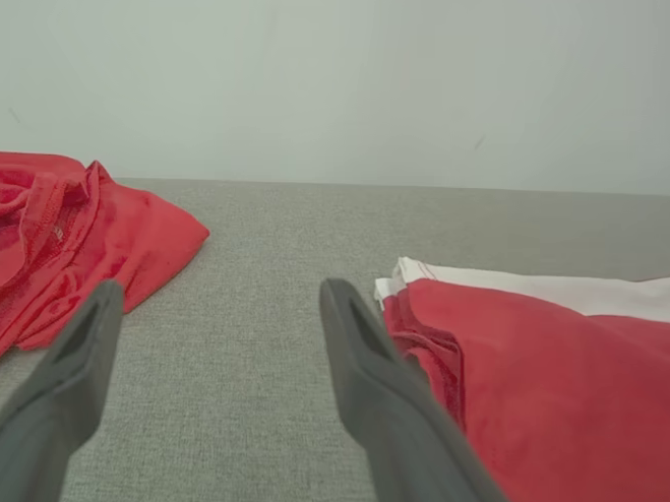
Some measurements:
(1) distance from camera to the garment seen at [631, 404]?
Options: 49 millimeters | 106 millimeters | 232 millimeters | 506 millimeters
Solution: 232 millimeters
(2) camera to the spot at pixel [443, 63] distance pls
Options: 4584 millimeters | 2366 millimeters | 631 millimeters | 1222 millimeters
Solution: 631 millimeters
(3) Estimate the true distance between the spot at pixel [291, 279] and the garment seen at [631, 404].
Options: 180 millimeters | 65 millimeters | 128 millimeters | 91 millimeters
Solution: 180 millimeters
(4) how far is it the spot at pixel [443, 63] to the spot at pixel [233, 310]
Options: 128 millimeters | 68 millimeters | 244 millimeters | 464 millimeters
Solution: 464 millimeters
(5) How far does the camera sit from the spot at pixel [415, 307]?
Options: 38 millimeters | 139 millimeters | 266 millimeters | 72 millimeters
Solution: 266 millimeters
(6) Can you tell me which is farther away, the spot at pixel [505, 397] or the spot at pixel [461, 279]?
Options: the spot at pixel [461, 279] | the spot at pixel [505, 397]
Solution: the spot at pixel [461, 279]
